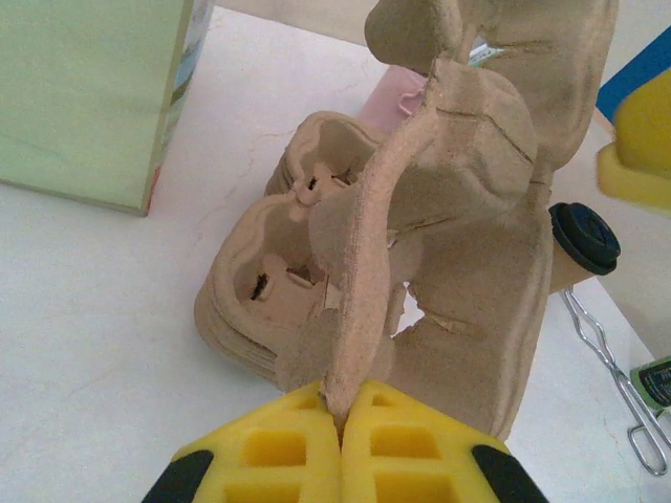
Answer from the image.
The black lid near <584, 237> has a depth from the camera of 40.3 centimeters.
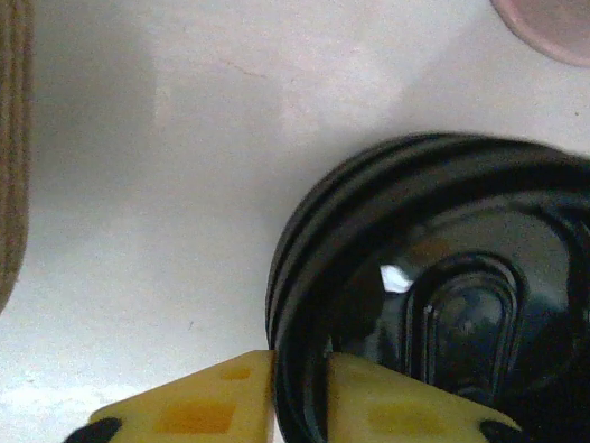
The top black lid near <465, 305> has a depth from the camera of 11.4 centimeters.
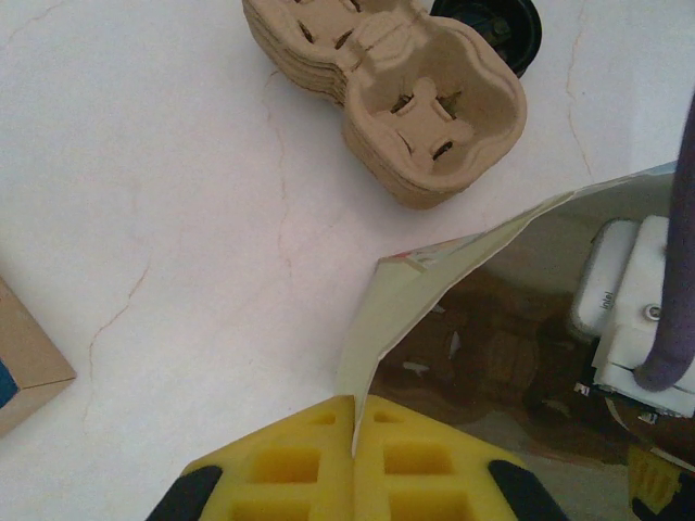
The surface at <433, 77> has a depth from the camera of 31.0 centimeters.
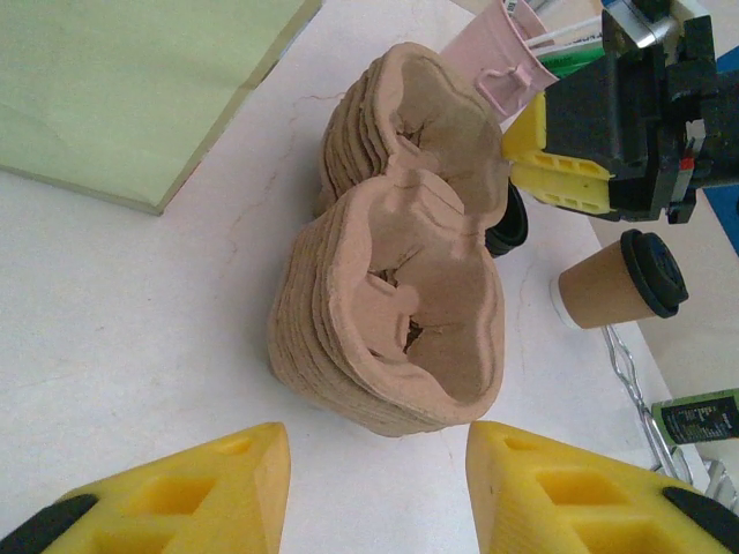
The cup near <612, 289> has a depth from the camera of 42.0 centimeters.
